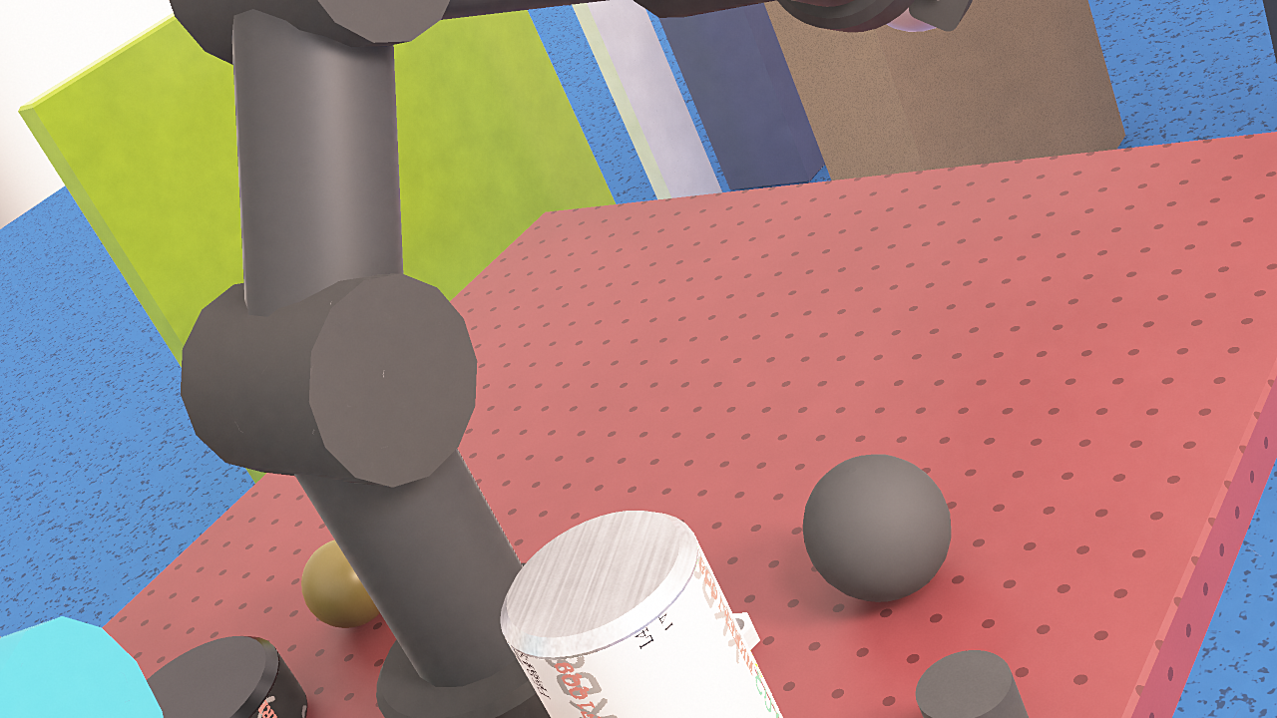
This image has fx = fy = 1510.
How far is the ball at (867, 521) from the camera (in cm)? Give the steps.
Real span ≈ 5.5 cm
Edges: (815, 486), (939, 569)
Span in the image = √((939 − 815)² + (569 − 486)²) = 149 px
Depth = focal length × real span ÷ span in the image = 1510 × 5.5 ÷ 149 = 55.7 cm
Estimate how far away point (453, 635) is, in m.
0.582
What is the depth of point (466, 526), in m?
0.574
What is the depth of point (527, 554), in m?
0.725
